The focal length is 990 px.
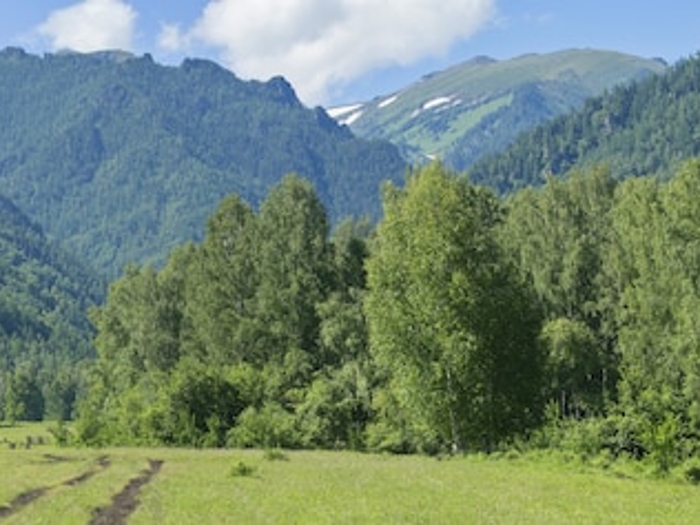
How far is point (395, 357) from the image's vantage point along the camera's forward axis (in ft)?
194

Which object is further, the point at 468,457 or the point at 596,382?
the point at 596,382

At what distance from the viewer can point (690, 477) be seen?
36717 mm

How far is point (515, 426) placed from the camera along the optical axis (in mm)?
60458

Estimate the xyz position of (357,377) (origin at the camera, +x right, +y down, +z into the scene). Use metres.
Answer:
(0.51, 8.60, 75.04)

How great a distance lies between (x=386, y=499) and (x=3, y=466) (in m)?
23.0

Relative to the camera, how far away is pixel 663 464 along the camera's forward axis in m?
38.5

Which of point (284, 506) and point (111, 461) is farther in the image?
point (111, 461)

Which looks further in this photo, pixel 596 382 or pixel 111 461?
pixel 596 382

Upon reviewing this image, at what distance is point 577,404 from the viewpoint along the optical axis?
253 ft

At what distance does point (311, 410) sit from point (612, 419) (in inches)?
1093

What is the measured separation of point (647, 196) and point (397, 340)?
958 inches

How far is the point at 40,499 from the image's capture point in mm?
26977

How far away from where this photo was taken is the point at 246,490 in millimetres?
31645

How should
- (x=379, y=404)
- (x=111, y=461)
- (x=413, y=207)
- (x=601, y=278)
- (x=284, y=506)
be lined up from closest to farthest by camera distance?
(x=284, y=506) → (x=111, y=461) → (x=413, y=207) → (x=379, y=404) → (x=601, y=278)

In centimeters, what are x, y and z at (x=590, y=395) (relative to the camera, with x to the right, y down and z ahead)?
(1744, 977, 7625)

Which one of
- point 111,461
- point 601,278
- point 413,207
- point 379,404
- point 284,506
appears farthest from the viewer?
point 601,278

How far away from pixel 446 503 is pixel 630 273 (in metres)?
55.1

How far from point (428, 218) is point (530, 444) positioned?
13.8 metres

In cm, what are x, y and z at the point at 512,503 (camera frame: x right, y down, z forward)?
(443, 667, 2833)

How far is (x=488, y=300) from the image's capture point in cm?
5863

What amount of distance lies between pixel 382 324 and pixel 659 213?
21.7 meters

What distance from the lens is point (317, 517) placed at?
80.5ft
